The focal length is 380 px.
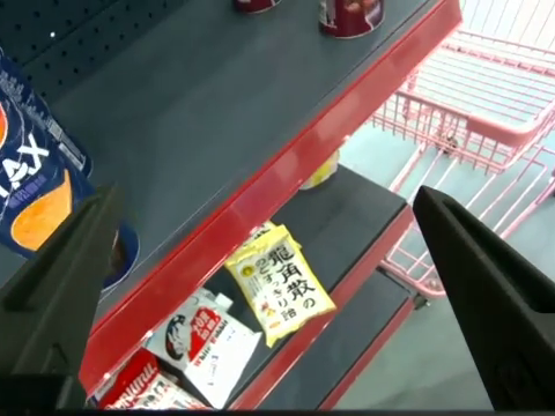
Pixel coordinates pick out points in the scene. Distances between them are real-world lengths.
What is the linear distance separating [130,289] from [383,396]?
909mm

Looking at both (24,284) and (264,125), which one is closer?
(24,284)

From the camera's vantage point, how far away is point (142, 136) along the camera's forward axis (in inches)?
15.06

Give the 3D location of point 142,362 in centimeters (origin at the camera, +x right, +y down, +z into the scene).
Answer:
(-23.0, 26.4, 63.2)

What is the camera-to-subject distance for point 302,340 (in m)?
0.664

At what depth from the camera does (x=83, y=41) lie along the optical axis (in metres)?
0.457

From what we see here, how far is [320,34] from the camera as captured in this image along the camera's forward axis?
41.2cm

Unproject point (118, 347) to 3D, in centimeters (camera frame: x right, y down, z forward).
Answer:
(-12.5, 11.0, 29.0)

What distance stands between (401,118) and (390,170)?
0.663m

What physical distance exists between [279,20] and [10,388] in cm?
46.1

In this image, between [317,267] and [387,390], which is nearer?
[317,267]

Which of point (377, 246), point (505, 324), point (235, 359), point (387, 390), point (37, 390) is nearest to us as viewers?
point (37, 390)

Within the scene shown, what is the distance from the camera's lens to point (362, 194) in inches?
31.44

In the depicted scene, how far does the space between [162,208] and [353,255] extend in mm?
477

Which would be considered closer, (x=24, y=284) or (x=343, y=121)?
(x=24, y=284)

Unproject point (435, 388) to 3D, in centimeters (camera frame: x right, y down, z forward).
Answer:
(39.2, 45.4, 99.2)

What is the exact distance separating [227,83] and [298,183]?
13.7 cm

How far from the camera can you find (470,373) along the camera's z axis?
3.296 feet

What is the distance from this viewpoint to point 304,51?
1.315 ft

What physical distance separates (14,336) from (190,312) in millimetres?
624

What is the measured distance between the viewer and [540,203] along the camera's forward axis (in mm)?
1175

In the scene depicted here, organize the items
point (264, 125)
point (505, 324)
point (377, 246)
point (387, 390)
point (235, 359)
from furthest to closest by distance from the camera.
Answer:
point (387, 390)
point (377, 246)
point (235, 359)
point (264, 125)
point (505, 324)

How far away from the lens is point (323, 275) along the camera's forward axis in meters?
0.709
